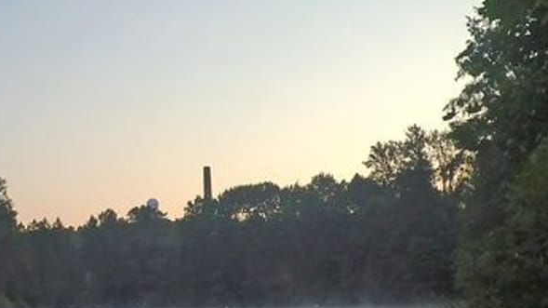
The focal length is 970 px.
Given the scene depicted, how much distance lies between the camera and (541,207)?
14756mm

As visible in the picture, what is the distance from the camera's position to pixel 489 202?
2186 cm

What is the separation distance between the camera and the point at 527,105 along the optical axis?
13.0m

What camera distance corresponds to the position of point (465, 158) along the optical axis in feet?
84.7

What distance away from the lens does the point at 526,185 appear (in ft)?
38.8

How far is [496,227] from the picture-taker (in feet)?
65.8

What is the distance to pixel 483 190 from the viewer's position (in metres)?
21.5

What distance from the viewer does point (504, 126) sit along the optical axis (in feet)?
51.5
